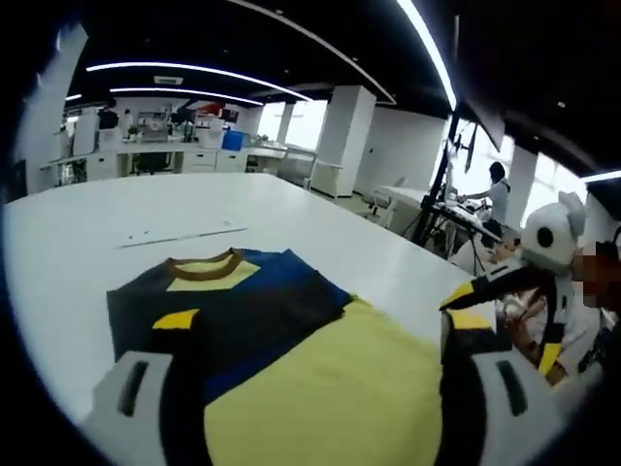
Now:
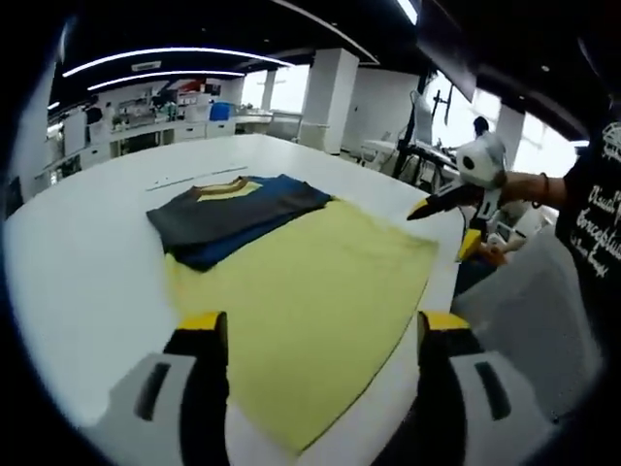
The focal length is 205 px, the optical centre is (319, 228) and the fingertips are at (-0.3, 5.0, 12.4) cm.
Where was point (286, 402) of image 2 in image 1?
out of view
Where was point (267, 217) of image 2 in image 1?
[260, 342]
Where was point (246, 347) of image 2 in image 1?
out of view
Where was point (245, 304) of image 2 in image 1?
out of view
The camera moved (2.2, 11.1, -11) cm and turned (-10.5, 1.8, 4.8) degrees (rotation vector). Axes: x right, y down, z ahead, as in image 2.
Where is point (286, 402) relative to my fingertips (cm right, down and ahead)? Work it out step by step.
Match in image 1: out of view, so can't triangulate
Depth by eye ≈ 11.3 cm
Right of the camera ≈ -2.6 cm
Down from the camera ≈ 13.4 cm
Offset = (right, down, depth) − fingertips = (-2.6, 13.4, 11.3) − (-0.3, 5.0, 12.4) = (-2.3, 8.4, -1.1) cm
Would the fingertips close on that exact spot? no
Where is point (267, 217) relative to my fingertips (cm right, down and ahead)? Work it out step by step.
Match in image 1: (260, 342)
Lens distortion: too large to triangulate
Depth by eye ≈ 32.2 cm
Right of the camera ≈ -8.5 cm
Down from the camera ≈ -1.6 cm
Offset = (right, down, depth) − fingertips = (-8.5, -1.6, 32.2) − (-0.3, 5.0, 12.4) = (-8.2, -6.6, 19.8) cm
Would the fingertips close on that exact spot? no
